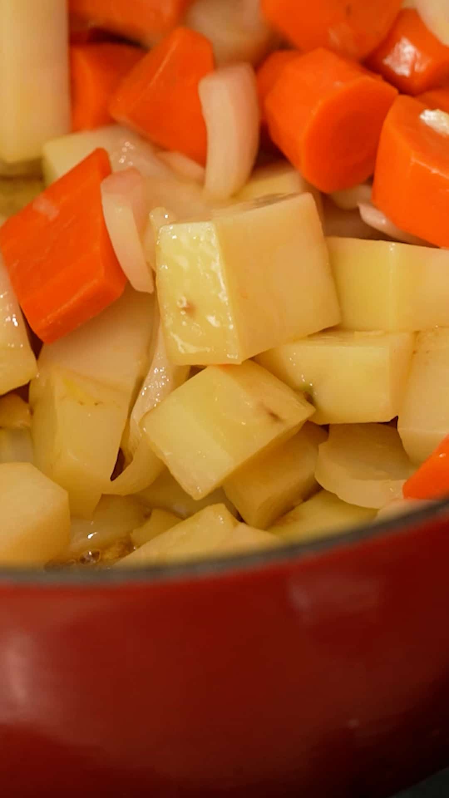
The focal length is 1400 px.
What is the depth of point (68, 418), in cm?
23.5
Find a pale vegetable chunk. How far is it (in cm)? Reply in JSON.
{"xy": [245, 282], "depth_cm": 22.8}
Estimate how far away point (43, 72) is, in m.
0.27
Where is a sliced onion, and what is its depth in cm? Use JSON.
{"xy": [229, 128], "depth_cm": 25.7}
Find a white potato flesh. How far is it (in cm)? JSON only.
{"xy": [346, 373], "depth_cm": 22.9}
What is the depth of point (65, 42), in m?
0.27
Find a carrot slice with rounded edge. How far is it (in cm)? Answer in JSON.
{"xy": [327, 118], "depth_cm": 24.8}
